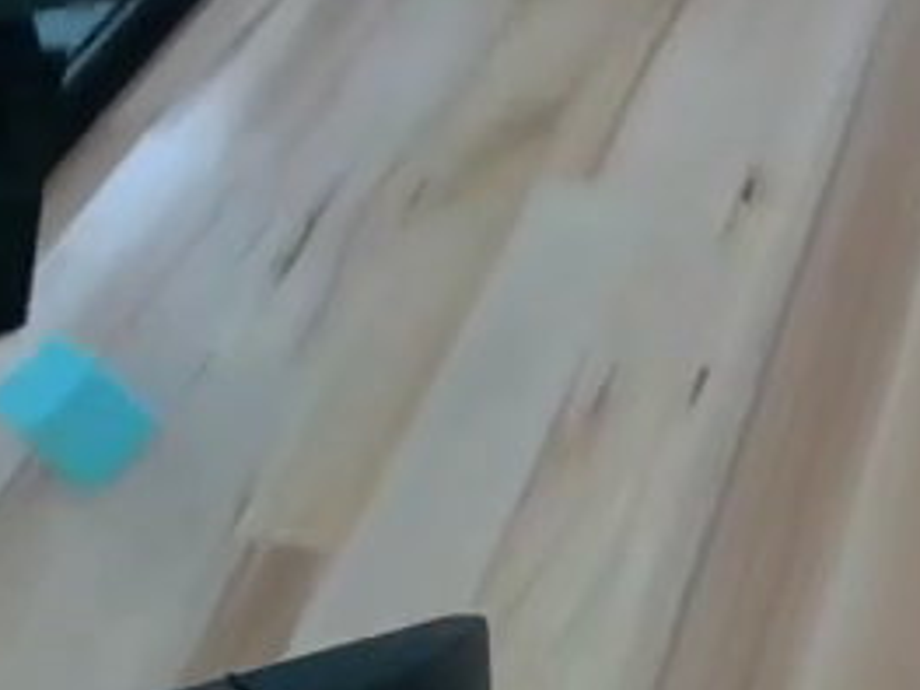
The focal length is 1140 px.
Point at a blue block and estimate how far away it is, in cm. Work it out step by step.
Pixel: (64, 404)
Edges: (25, 364), (124, 464)
Span in pixels = √((124 − 25)² + (464 − 364)²) = 141 px
True span ≈ 4.1 cm
Depth = focal length × true span ÷ span in pixels = 1140 × 4.1 ÷ 141 = 33.1 cm
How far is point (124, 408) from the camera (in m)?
0.346
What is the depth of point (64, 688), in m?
0.306
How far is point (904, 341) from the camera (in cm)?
30.1
